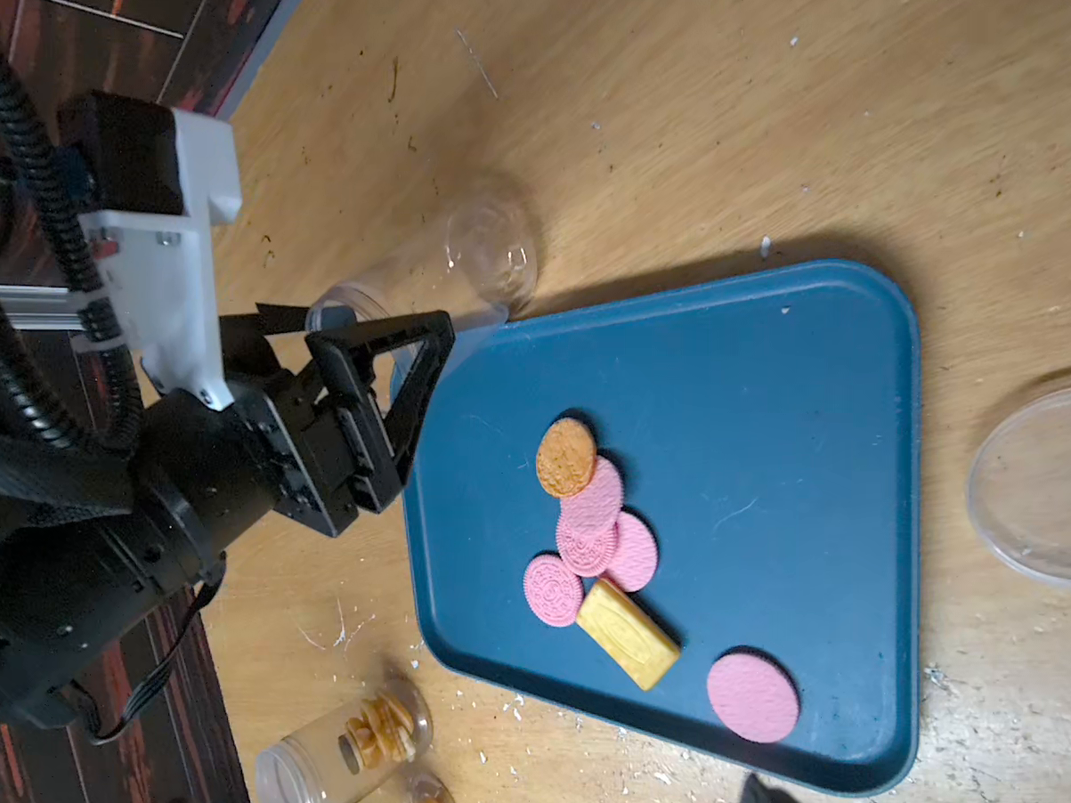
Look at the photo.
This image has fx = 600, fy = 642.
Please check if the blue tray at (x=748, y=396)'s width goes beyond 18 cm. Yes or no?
Yes
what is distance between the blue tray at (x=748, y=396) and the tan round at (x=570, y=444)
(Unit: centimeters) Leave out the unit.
9.5
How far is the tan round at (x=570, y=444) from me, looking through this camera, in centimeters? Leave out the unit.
33.5
